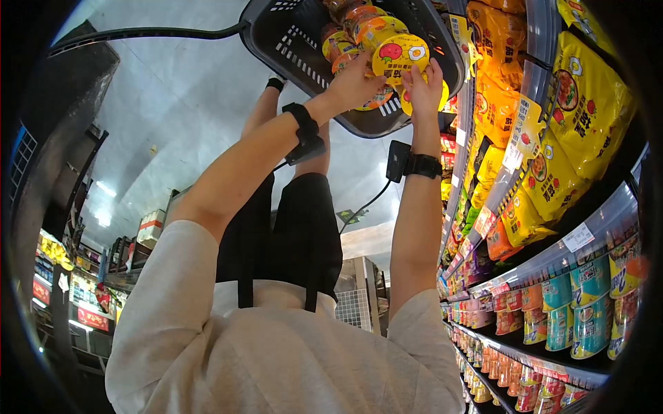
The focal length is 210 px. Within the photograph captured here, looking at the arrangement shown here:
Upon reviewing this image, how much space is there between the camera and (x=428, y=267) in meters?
0.29

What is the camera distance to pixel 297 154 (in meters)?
0.33

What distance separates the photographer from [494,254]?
0.64m

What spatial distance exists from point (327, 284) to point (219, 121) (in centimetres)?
98.3

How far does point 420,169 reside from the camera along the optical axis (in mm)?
331

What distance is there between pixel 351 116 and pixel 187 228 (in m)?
0.59

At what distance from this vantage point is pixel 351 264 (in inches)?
139.06

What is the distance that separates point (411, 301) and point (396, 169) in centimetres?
21.2

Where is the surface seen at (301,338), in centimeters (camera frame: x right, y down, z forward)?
(-3.7, 15.8, 21.9)

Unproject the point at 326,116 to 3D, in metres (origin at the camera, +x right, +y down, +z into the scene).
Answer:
(-0.010, -0.134, 0.294)

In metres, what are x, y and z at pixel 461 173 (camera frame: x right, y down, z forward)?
(0.604, -0.160, 0.853)

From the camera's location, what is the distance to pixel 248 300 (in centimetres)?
36.5

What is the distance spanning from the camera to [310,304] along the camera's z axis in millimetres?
431

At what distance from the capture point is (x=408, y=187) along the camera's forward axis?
0.35m

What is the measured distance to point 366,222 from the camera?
7.440 feet

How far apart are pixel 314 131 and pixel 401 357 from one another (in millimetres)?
335
